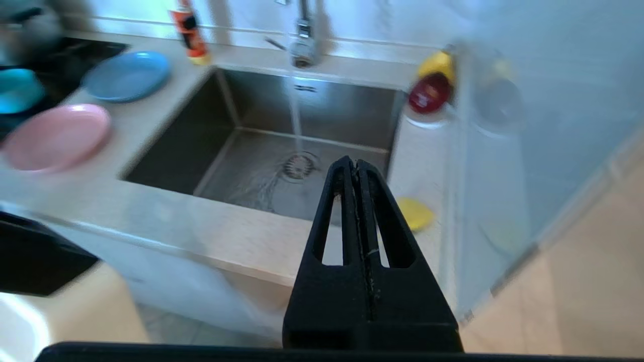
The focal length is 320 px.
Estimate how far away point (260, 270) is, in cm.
50.2
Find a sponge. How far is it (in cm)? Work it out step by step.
Position in the image: (415, 213)
Endpoints: (410, 198), (426, 229)
Size in the image = sqrt((426 - 410)^2 + (229 - 198)^2) = 35 px
Real size ≈ 6.1 cm
Depth = focal length * real size / size in the image = 320 * 6.1 / 35 = 55.8 cm
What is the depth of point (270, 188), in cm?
87.6
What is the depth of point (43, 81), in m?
0.85
